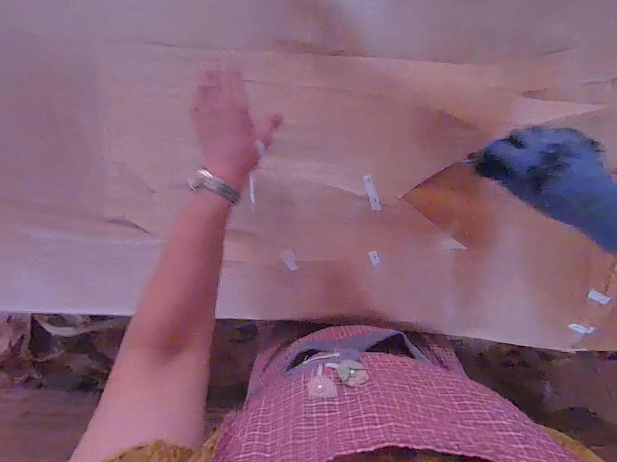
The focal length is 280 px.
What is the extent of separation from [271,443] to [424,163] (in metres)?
0.410

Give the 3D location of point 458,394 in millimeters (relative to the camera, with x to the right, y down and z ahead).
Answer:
(115, 126, 217)

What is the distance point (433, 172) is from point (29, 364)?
603mm

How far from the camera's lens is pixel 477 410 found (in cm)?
20.1

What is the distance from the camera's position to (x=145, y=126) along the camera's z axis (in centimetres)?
51.4

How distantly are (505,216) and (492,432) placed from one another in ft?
1.182

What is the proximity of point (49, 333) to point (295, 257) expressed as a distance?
0.352 metres

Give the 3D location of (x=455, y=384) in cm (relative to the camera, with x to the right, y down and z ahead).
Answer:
(12.2, 12.7, 23.4)

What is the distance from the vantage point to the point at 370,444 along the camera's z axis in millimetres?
160

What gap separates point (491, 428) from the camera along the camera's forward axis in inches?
7.23

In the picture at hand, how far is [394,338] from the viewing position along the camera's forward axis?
40.2 cm

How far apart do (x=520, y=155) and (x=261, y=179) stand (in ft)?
1.145

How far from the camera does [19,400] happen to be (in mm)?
336

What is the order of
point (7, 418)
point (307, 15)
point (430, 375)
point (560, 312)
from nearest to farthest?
point (430, 375)
point (7, 418)
point (307, 15)
point (560, 312)

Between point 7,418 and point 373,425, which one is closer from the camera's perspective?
point 373,425

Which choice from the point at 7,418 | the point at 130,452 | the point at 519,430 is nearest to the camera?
the point at 130,452

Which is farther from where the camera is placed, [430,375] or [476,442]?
[430,375]

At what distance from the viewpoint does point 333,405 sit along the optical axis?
19.9 centimetres

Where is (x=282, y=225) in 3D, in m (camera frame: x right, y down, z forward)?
(-0.044, -0.009, 0.474)

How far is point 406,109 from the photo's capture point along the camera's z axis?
0.432 metres

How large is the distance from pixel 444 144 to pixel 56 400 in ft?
2.169

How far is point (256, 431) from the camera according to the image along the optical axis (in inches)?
7.52
